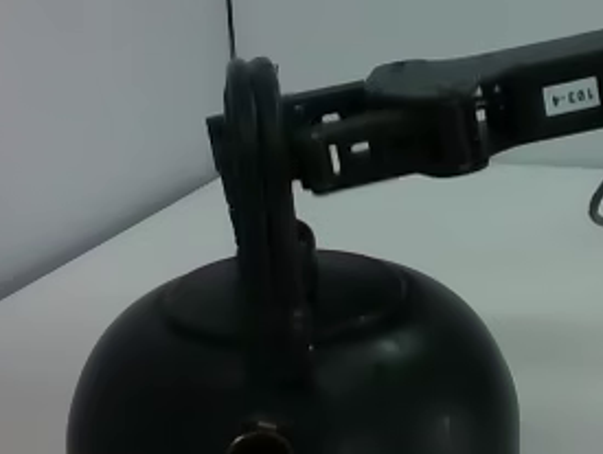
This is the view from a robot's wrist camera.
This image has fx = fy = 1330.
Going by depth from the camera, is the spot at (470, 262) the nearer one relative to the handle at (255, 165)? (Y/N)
N.
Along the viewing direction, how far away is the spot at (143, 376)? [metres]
0.375 m or so.
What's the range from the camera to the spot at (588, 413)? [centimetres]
Somewhere near 50.4 cm.
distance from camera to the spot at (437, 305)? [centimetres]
Close to 39.2 cm.
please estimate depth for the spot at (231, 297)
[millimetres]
The depth is 394 mm.
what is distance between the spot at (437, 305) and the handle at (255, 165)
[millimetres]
Estimated: 71 mm.
